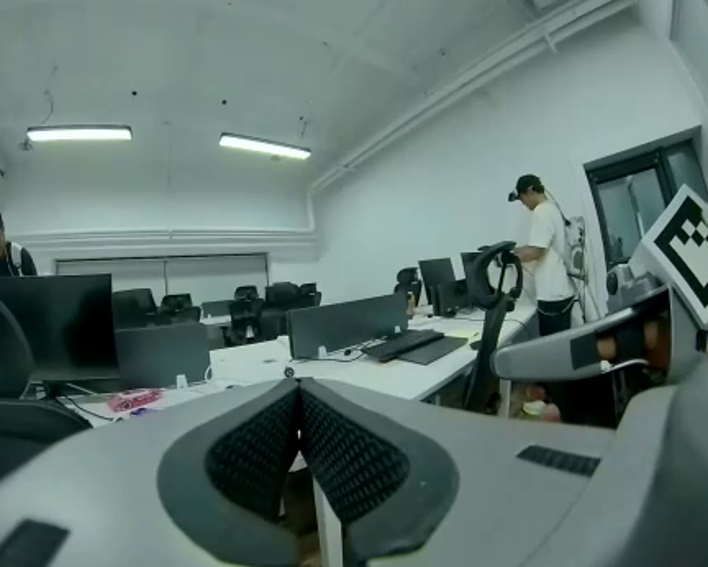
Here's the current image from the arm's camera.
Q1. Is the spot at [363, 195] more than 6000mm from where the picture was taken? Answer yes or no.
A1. no

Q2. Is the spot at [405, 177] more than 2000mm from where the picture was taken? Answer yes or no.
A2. yes

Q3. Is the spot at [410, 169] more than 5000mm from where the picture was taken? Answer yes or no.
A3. no

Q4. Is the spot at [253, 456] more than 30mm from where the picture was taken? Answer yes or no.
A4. yes

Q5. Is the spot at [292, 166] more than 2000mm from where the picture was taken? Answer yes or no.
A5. yes

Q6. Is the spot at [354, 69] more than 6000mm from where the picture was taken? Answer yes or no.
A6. no

